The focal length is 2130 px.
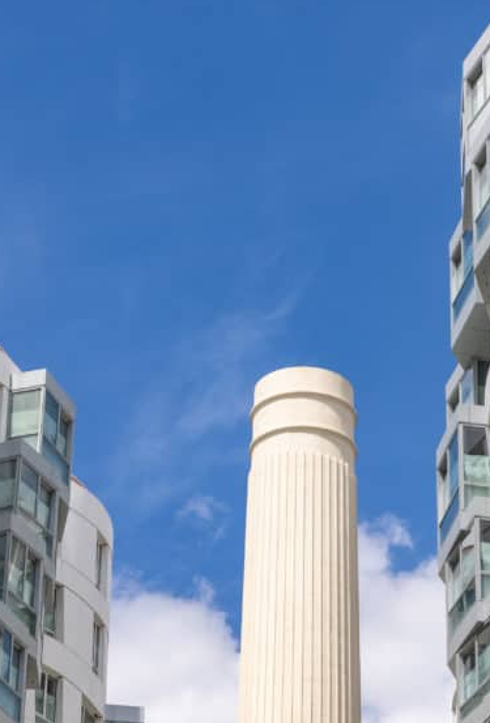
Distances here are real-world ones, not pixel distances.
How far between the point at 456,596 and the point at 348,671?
18291 mm

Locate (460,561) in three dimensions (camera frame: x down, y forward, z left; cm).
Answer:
(538, 5731, -581)

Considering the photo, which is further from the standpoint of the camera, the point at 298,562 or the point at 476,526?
the point at 298,562

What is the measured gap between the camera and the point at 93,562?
235 feet

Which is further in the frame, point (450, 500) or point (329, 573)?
point (329, 573)

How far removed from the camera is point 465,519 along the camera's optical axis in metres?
56.6

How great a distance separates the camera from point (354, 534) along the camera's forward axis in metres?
78.4

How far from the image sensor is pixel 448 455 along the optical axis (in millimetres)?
59779

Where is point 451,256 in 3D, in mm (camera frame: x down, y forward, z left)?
(-3069, 62303, -6062)

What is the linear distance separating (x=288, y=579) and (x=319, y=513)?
2893 mm

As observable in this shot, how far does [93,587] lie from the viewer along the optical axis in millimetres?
71299

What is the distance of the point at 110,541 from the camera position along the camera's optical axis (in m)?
73.7

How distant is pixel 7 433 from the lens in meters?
64.5

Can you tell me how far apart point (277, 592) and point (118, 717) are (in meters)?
7.13

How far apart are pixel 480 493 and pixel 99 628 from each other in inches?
752

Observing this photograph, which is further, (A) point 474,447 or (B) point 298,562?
(B) point 298,562

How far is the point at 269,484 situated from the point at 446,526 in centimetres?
2041

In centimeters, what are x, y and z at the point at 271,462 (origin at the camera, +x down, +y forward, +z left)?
(377, 7979, -98)

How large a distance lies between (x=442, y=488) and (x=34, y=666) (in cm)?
1288

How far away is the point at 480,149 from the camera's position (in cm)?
5671

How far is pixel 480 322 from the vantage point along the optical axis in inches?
2312
